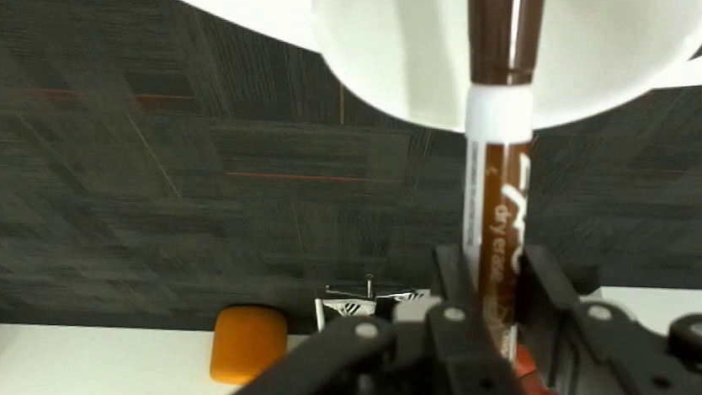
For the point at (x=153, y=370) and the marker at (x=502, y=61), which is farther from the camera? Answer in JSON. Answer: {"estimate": "point at (x=153, y=370)"}
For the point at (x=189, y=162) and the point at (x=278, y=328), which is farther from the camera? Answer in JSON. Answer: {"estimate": "point at (x=278, y=328)"}
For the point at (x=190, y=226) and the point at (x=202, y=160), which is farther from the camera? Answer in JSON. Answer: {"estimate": "point at (x=190, y=226)"}
